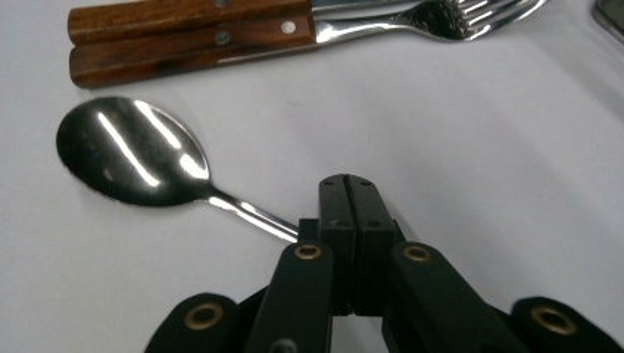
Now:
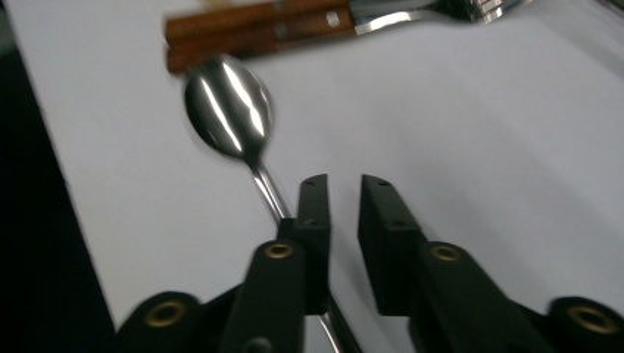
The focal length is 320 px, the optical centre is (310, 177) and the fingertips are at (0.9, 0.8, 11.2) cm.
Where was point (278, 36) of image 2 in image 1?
[219, 42]
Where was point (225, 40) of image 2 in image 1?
[150, 46]
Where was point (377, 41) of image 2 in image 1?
[342, 56]
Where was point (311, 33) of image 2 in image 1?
[260, 42]
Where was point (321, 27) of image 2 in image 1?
[274, 35]
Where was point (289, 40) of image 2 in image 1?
[232, 52]
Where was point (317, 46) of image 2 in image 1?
[268, 60]
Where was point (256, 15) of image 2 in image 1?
[191, 12]
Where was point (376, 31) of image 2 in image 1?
[341, 43]
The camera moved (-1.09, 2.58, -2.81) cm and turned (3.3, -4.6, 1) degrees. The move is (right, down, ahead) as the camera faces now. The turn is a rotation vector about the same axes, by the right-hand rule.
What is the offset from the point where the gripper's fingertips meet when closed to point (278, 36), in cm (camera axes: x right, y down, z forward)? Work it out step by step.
Same point in image 1: (219, 42)
Lens distortion: small
Without the rotation = (219, 42) rotated by (-3.3, 4.6, -1) degrees = (246, 67)
Disparity in x = 246 - 278 = -32 px
Pixels from centre = 246 - 310 = -64 px
Depth = (focal length · move right - pixels from centre · move ahead) / disparity = (320 · (-1.09) - (-64) · (-2.81)) / (-32) = (-348.8 - 179.84) / (-32) = -528.64 / (-32) = 16.5 cm
Right of the camera = (x - centre x) · depth / focal length = (278 - 310) · 16.5 / 320 = -1.6 cm
Down from the camera = (y - centre y) · depth / focal length = (36 - 177) · 16.5 / 320 = -7.3 cm
From the fingertips = (right, down, depth) - fingertips = (-1.6, -7.3, 16.5) - (0.9, 0.8, 11.2) = (-2.5, -8.1, 5.3) cm
Would the fingertips close on that exact spot? no
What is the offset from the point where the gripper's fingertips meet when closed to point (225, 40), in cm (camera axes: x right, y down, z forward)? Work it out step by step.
Same point in image 1: (150, 46)
Lens distortion: small
Without the rotation = (150, 46) rotated by (-3.3, 4.6, -1) degrees = (182, 74)
Disparity in x = 182 - 225 = -43 px
Pixels from centre = 182 - 310 = -128 px
Depth = (focal length · move right - pixels from centre · move ahead) / disparity = (320 · (-1.09) - (-128) · (-2.81)) / (-43) = (-348.8 - 359.68) / (-43) = -708.48 / (-43) = 16.5 cm
Right of the camera = (x - centre x) · depth / focal length = (225 - 310) · 16.5 / 320 = -4.4 cm
Down from the camera = (y - centre y) · depth / focal length = (40 - 177) · 16.5 / 320 = -7.1 cm
From the fingertips = (right, down, depth) - fingertips = (-4.4, -7.1, 16.5) - (0.9, 0.8, 11.2) = (-5.3, -7.9, 5.3) cm
Would the fingertips close on that exact spot? no
